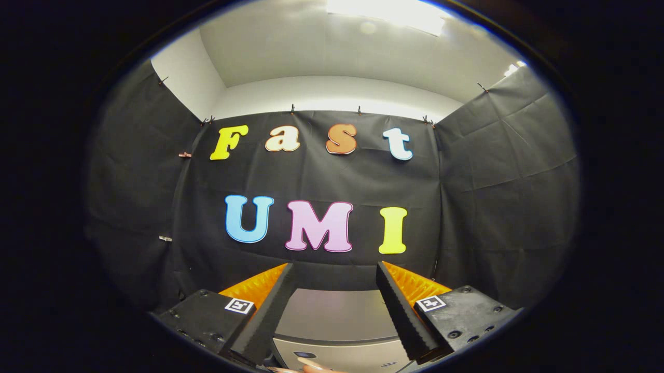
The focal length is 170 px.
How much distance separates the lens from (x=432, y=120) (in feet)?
3.544

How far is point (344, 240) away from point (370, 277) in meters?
0.276

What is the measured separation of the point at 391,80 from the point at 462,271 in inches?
101.07

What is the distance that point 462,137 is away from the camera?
760 mm

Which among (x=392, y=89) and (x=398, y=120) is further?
(x=392, y=89)

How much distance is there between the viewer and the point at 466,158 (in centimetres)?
73.6

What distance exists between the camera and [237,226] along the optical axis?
846 millimetres

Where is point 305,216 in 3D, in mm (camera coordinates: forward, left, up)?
(878, 157, -139)

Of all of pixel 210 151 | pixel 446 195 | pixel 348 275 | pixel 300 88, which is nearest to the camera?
pixel 348 275

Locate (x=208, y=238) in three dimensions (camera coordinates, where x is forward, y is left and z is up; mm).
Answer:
(807, 797, -321)

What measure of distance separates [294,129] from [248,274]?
1.081 meters

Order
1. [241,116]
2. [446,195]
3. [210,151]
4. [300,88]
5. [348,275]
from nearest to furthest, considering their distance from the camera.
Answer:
[348,275], [446,195], [210,151], [241,116], [300,88]

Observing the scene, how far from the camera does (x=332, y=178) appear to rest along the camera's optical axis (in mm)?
947

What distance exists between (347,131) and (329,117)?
7.86 inches

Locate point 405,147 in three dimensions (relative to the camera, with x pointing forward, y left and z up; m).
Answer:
(1.011, -0.461, 0.350)

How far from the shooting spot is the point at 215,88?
1.369 m

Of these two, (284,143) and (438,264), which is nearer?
(438,264)

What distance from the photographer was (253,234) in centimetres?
83.7

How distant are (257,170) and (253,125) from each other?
1.530 ft

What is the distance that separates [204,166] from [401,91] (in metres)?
2.332

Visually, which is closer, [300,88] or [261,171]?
[261,171]

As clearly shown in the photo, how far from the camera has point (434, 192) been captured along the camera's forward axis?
3.039ft

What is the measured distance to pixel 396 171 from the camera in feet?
3.170
